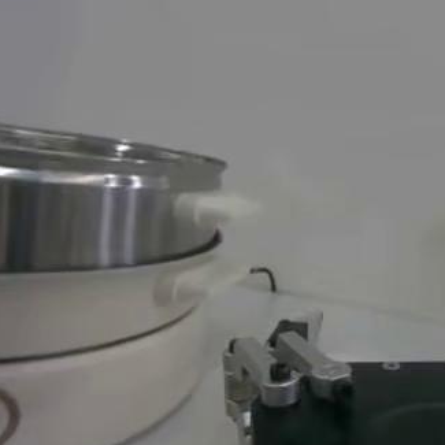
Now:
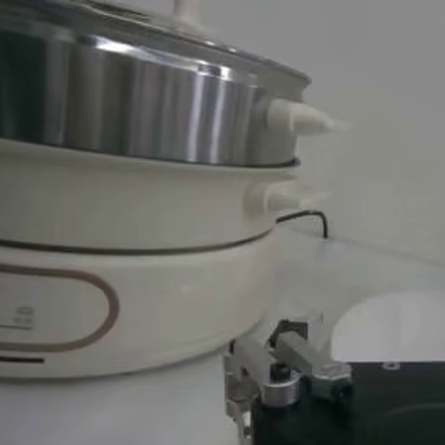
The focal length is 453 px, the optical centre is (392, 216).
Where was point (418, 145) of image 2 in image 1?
[359, 200]
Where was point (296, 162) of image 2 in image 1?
[218, 239]
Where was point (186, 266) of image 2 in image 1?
[97, 364]
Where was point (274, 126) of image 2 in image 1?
[181, 221]
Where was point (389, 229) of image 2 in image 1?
[335, 281]
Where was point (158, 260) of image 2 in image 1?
[66, 363]
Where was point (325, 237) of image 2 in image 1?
[273, 291]
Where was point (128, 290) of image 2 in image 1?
[28, 396]
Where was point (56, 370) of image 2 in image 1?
out of view
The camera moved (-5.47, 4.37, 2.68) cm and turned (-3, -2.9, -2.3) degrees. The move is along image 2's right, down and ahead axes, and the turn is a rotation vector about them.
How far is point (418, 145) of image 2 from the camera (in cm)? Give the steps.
Match in image 1: (359, 200)
Lens distortion: small
With the camera's turn undone = (359, 200) rotated by (3, 2.9, 2.3) degrees = (383, 175)
Disparity in x = 383 - 418 = -35 px
Pixels from centre = 383 - 392 = -9 px
Depth = (focal length * move right - pixels from centre * move ahead) / disparity = (453 * (-5.47) - (-9) * 2.68) / (-35) = (-2477.91 - (-24.12)) / (-35) = -2453.79 / (-35) = 70.1 cm
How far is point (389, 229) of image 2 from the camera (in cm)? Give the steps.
Match in image 1: (335, 281)
Lens distortion: small
With the camera's turn undone = (335, 281) rotated by (3, 2.9, 2.3) degrees = (356, 255)
Disparity in x = 356 - 389 = -33 px
Pixels from centre = 356 - 392 = -36 px
Depth = (focal length * move right - pixels from centre * move ahead) / disparity = (453 * (-5.47) - (-36) * 2.68) / (-33) = (-2477.91 - (-96.48)) / (-33) = -2381.43 / (-33) = 72.2 cm
